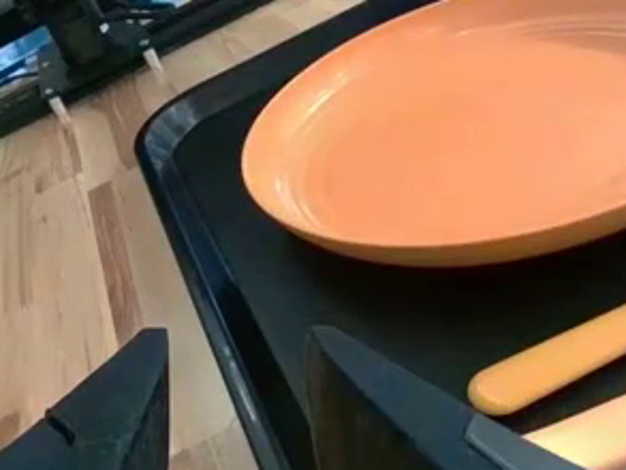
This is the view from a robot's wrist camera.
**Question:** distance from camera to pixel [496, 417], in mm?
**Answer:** approximately 250 mm

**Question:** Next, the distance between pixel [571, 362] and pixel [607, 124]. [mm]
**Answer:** approximately 151 mm

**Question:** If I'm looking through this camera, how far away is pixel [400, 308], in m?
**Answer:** approximately 0.308 m

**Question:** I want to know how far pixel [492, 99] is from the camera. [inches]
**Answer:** approximately 16.1 in

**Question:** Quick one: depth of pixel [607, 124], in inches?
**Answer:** approximately 14.1 in

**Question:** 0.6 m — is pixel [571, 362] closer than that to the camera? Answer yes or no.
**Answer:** yes

